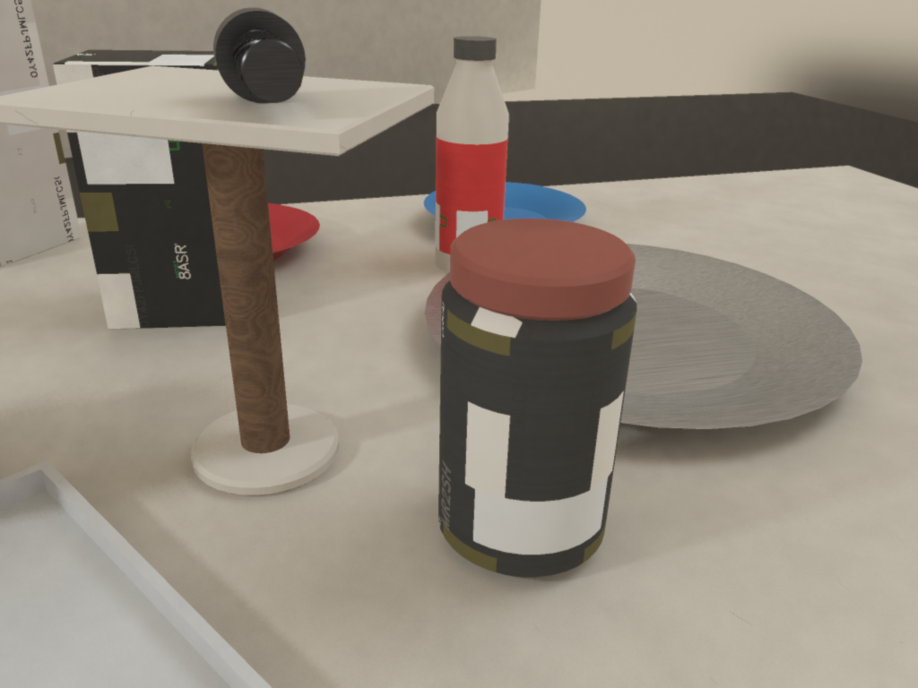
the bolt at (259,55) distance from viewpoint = 24cm
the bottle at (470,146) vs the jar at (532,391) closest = the jar
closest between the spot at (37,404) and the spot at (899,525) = the spot at (899,525)
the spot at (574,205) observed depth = 70cm
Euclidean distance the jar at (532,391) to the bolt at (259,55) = 14cm
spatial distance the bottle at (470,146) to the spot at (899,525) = 35cm
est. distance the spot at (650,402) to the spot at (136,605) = 26cm
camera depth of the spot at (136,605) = 28cm
